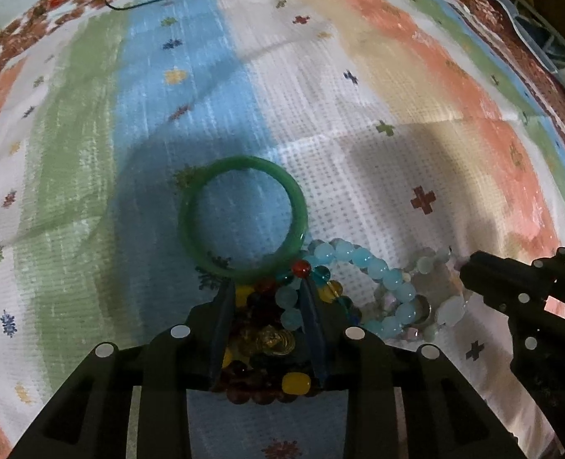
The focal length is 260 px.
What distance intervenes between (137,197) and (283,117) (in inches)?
4.39

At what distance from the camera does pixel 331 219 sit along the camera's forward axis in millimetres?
147

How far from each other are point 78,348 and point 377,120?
261mm

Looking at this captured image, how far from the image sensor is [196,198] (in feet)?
0.480

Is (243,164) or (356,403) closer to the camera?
(356,403)

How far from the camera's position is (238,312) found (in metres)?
0.122

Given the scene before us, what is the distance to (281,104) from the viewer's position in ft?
0.550

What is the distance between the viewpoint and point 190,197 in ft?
0.476

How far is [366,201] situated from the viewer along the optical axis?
0.152 meters

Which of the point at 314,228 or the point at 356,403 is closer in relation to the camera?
the point at 356,403

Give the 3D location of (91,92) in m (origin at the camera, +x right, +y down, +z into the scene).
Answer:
(-0.180, -0.131, 0.166)

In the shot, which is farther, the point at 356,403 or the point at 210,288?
the point at 210,288

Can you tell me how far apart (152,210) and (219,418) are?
0.424 feet

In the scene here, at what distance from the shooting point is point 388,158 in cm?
16.2

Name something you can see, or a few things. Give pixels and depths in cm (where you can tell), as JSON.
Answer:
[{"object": "wire basket", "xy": [553, 40]}, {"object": "striped cloth", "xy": [96, 156], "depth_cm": 14.9}, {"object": "green bangle", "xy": [244, 222]}]

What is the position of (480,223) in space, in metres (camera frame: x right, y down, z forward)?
(0.157, -0.003, 0.157)

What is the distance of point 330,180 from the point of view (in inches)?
6.05

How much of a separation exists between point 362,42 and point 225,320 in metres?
0.287
